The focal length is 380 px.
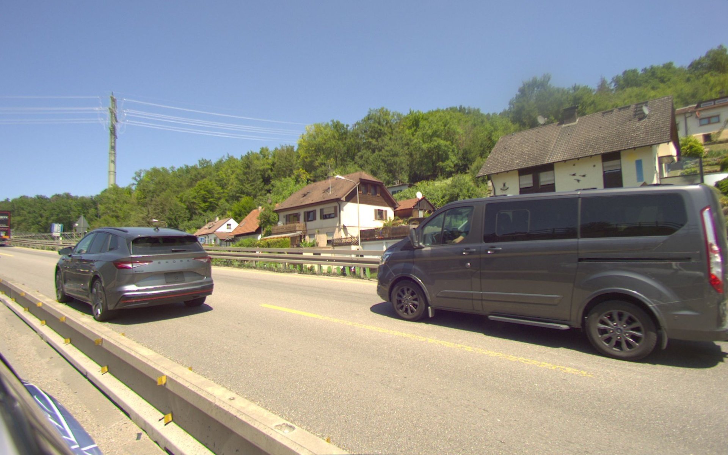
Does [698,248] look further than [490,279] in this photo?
No

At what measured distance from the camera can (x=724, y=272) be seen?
12.2ft

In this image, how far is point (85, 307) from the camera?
705 centimetres

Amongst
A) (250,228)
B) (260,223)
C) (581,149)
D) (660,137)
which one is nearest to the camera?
(660,137)

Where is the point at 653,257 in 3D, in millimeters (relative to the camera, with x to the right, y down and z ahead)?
(3184, 329, 4085)

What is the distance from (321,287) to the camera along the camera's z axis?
10.3 m

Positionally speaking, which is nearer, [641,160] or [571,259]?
[571,259]

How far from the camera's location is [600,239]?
440 cm

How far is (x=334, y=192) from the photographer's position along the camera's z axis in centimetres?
4370

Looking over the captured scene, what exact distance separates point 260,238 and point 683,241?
54.7 metres

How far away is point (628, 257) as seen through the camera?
421 centimetres

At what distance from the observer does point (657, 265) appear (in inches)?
161

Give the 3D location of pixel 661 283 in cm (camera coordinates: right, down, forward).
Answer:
(324, 59, 404)

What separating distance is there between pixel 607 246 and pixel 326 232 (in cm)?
3846

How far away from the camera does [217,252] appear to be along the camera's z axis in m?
5.52

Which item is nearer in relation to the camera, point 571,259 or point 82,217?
point 571,259

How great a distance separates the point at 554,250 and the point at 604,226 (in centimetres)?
60

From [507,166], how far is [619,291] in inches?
1277

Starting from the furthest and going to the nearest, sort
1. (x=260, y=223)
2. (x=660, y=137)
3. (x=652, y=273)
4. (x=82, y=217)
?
(x=260, y=223), (x=82, y=217), (x=660, y=137), (x=652, y=273)

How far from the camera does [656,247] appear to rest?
13.4 feet

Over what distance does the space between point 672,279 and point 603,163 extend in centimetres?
3041

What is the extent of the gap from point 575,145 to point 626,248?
31932mm

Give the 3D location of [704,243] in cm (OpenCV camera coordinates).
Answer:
(350, 17, 382)
